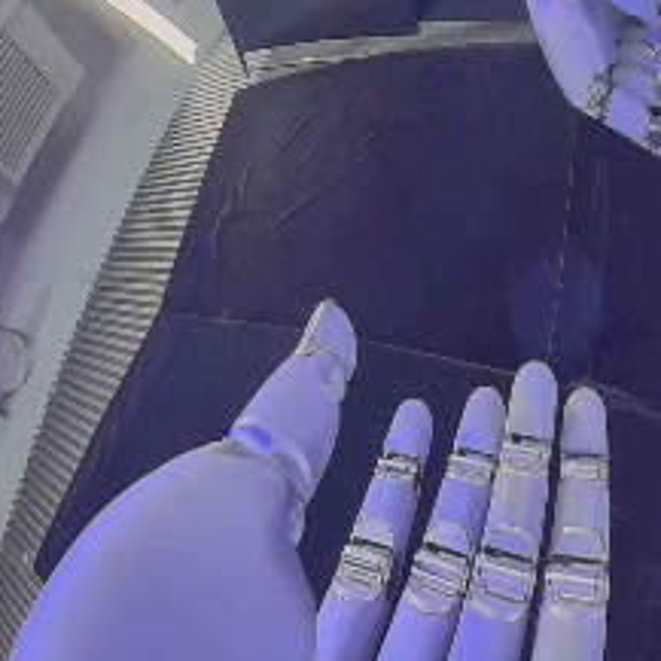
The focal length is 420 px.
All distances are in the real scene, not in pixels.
Straight-line distance, the spot at (172, 367) to the spot at (50, 360): 0.735 m.
Straight-line distance, the spot at (619, 494) to the spot at (592, 199): 0.463 m.
Straight-line distance, the spot at (281, 53) to the spot at (260, 284): 0.852 m.
